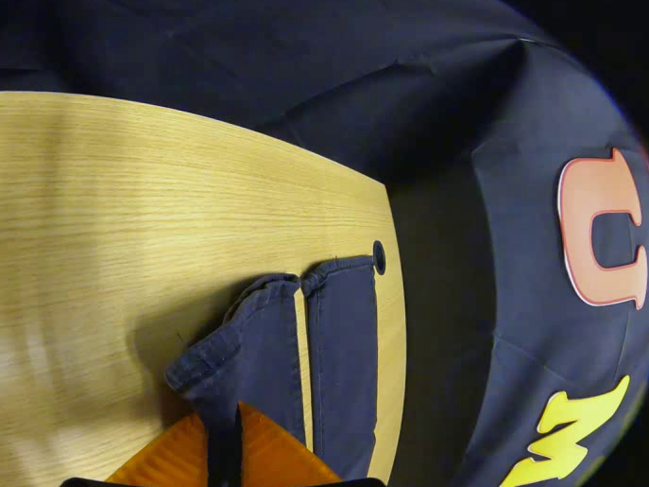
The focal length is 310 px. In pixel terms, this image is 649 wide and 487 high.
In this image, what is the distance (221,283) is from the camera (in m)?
0.198

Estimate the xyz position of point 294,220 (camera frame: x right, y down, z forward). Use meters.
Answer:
(-0.029, -0.025, 0.296)

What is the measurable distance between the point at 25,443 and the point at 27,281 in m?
0.098

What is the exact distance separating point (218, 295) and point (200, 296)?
1.6cm

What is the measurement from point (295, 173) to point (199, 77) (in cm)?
38.3

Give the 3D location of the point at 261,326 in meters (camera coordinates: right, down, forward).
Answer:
(-0.045, 0.069, 0.208)

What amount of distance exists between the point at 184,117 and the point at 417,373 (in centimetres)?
66.0

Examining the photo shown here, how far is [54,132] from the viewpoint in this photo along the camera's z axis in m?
0.109

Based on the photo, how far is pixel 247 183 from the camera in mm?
246

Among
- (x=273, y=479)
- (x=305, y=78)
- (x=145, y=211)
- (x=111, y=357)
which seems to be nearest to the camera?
(x=273, y=479)

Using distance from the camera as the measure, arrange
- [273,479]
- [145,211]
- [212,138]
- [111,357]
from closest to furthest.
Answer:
[273,479], [111,357], [145,211], [212,138]

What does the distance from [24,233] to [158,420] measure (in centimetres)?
14.5

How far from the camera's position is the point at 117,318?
4.98 inches

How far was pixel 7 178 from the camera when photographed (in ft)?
0.273

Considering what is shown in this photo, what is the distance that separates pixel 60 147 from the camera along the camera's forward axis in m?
0.112

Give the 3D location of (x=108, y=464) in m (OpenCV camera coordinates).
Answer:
(-0.109, 0.139, 0.090)

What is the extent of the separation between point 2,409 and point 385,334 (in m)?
0.513

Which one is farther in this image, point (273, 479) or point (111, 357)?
point (111, 357)

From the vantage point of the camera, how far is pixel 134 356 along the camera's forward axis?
129 millimetres

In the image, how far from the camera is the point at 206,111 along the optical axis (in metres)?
0.562

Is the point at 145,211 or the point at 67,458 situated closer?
the point at 67,458

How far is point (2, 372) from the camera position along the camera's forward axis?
0.206 feet

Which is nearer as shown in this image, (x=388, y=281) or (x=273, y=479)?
(x=273, y=479)
